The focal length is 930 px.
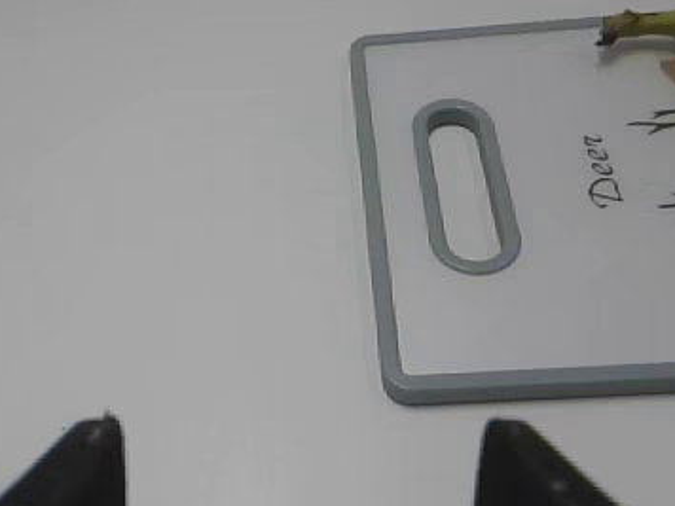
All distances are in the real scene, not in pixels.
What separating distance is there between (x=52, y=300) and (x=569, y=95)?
0.916ft

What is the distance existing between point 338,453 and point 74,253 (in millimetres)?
166

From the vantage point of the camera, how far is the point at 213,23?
55.0 cm

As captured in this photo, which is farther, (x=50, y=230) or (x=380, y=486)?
(x=50, y=230)

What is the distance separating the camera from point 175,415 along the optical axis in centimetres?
38.7

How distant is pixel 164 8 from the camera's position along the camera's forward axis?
0.562 m

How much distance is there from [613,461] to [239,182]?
0.713ft

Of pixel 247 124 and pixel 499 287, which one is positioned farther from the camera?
pixel 247 124

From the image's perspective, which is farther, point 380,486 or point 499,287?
point 499,287

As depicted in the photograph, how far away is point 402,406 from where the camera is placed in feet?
1.266

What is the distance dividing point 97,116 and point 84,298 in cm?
12.5

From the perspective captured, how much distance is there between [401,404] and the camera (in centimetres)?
38.6

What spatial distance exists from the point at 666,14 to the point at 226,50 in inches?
9.34

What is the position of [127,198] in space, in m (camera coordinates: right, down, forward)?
(-0.106, -0.028, 0.465)

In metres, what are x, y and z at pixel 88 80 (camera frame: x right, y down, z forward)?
(-0.143, -0.099, 0.524)

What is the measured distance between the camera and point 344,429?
1.245 feet

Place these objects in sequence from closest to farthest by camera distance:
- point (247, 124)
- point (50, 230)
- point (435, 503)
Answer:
point (435, 503) → point (50, 230) → point (247, 124)

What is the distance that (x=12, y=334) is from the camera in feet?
1.364

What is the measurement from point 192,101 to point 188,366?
0.562ft

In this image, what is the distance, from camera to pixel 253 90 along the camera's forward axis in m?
0.511

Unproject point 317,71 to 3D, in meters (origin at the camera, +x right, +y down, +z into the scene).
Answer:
(-0.011, -0.102, 0.518)

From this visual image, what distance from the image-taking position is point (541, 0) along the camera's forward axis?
54.5cm

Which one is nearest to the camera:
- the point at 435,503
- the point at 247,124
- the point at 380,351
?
the point at 435,503
